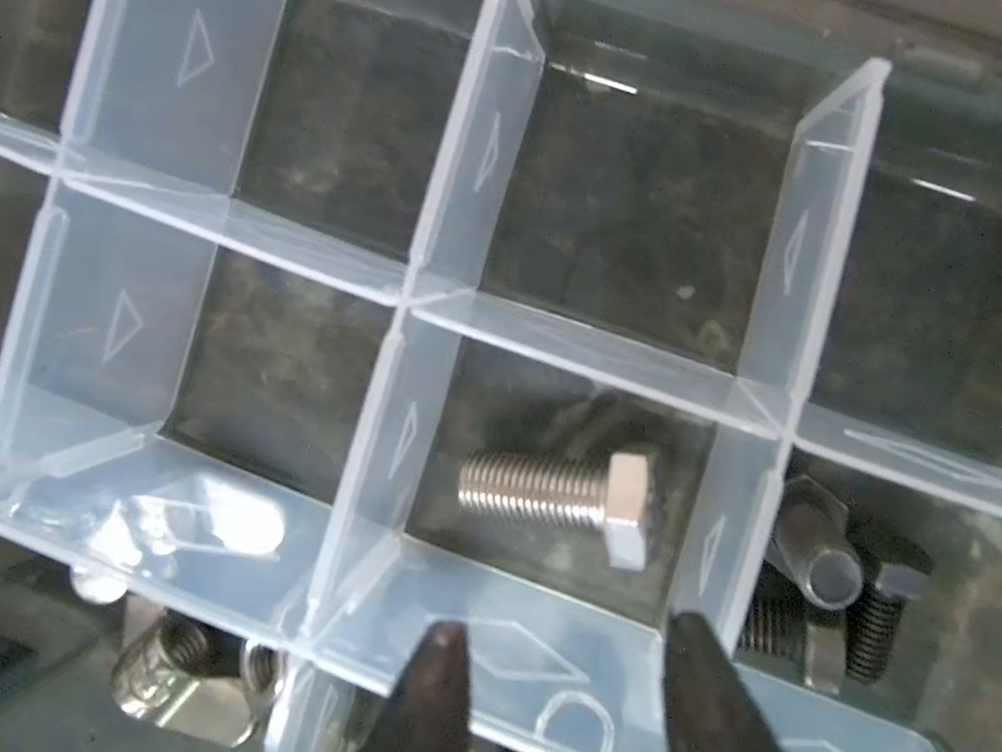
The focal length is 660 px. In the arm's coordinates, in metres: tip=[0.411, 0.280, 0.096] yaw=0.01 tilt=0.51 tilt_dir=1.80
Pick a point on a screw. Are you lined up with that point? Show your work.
Screw: at (538, 489)
Going straight down, the gripper lands at: (591, 515)
Offset right in the picture: about -0.013 m
Offset up in the picture: about 0.004 m
Picture right, in the arm's axes = (cos(yaw), sin(yaw)) = (cos(0.01), sin(0.01)) = (1.000, 0.010)
Picture up, in the arm's axes = (-sin(yaw), cos(yaw)) = (-0.010, 1.000)
Move = offset right * picture right + offset up * picture up = -0.013 * (1.000, 0.010) + 0.004 * (-0.010, 1.000) = (-0.013, 0.004) m
New position = tip + move = (0.411, 0.280) + (-0.013, 0.004) = (0.398, 0.284) m
Distance to move = sqrt((-0.013)^2 + 0.004^2) = 0.014 m
Lined up (within 0.02 m)? 0.014 < 0.02, so yes
